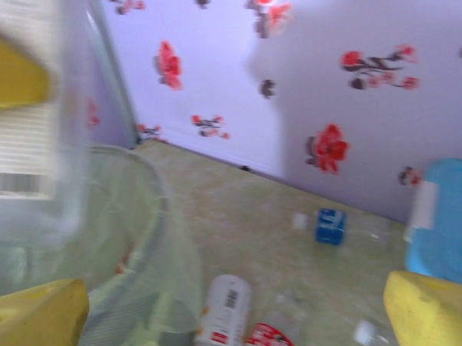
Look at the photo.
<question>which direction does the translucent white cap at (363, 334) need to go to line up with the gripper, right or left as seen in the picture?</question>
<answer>left</answer>
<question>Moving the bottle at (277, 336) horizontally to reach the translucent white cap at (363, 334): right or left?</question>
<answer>right</answer>
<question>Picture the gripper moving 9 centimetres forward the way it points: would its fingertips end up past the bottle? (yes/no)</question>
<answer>no</answer>
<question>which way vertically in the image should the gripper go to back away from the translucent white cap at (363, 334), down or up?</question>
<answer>up</answer>
